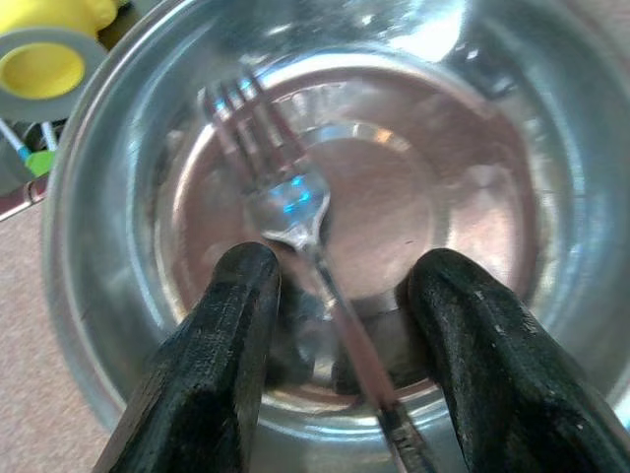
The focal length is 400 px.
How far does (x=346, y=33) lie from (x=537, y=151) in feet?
0.233

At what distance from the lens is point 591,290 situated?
10.8cm

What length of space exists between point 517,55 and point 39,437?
0.625 feet

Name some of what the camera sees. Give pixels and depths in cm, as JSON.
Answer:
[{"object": "steel bowl", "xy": [90, 296], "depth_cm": 10.6}, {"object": "fork", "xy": [296, 222], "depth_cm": 11.5}]

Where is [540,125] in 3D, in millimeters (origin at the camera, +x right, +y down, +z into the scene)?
(68, -34, 120)

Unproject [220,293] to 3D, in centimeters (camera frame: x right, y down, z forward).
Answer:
(-1.8, 1.1, 7.5)

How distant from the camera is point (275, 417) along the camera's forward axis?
0.102 metres

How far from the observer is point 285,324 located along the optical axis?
0.107 metres

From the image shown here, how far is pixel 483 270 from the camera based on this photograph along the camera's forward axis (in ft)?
0.275

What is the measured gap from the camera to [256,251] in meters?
0.099

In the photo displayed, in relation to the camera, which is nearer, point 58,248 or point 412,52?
point 58,248

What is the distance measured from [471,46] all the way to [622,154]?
0.054 meters

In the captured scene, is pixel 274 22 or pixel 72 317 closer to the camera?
pixel 72 317

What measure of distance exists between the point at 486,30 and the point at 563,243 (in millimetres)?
68

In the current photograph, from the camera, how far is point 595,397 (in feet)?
0.182

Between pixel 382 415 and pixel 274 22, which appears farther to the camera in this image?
pixel 274 22

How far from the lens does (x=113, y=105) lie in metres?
0.116

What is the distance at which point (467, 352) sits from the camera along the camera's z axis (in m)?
0.070
